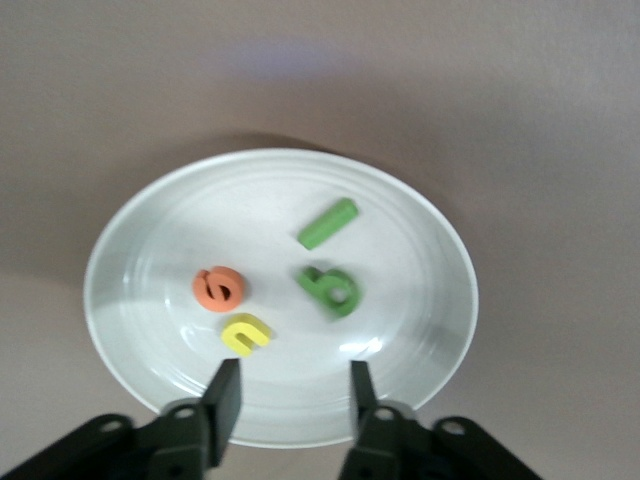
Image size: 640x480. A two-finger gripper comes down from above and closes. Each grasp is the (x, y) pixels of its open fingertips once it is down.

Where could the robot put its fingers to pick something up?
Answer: [[218, 351], [271, 312]]

